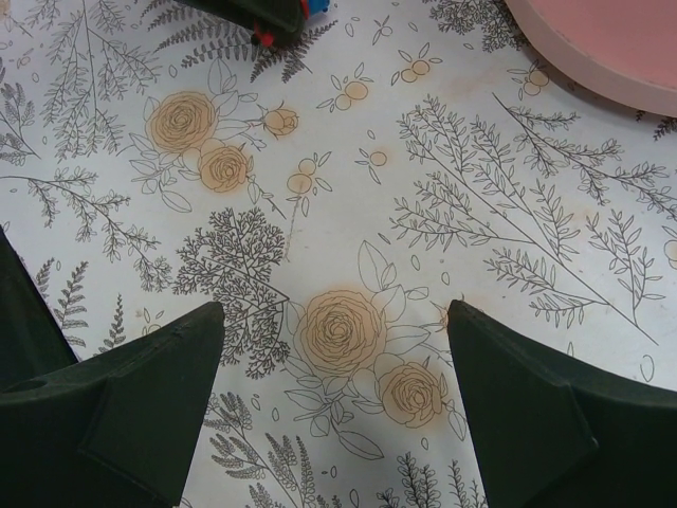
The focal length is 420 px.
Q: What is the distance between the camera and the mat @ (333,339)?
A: Estimated at 19 cm.
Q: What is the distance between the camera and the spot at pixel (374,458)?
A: Estimated at 17 cm.
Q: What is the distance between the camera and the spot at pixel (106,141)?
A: Estimated at 23 cm.
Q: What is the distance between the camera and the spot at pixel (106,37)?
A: Estimated at 25 cm.
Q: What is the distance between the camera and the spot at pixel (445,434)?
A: Estimated at 17 cm.
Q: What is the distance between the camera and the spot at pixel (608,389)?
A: Estimated at 7 cm.
